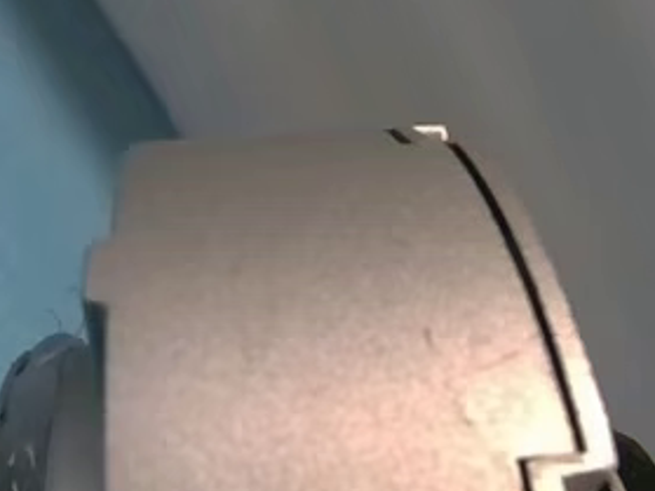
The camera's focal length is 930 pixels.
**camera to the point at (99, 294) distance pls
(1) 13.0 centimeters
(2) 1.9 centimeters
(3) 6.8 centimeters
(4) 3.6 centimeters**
(3)

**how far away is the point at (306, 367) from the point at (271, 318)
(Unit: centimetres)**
0.5 centimeters.

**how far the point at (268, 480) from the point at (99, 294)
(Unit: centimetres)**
1.9 centimeters.

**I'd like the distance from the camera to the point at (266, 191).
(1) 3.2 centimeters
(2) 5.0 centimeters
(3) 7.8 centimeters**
(3)

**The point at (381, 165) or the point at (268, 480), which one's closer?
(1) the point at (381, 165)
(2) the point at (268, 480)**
(2)

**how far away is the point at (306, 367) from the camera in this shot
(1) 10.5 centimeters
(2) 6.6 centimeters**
(2)

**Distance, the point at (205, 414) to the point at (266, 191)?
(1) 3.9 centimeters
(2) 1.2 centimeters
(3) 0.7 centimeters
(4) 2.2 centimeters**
(4)

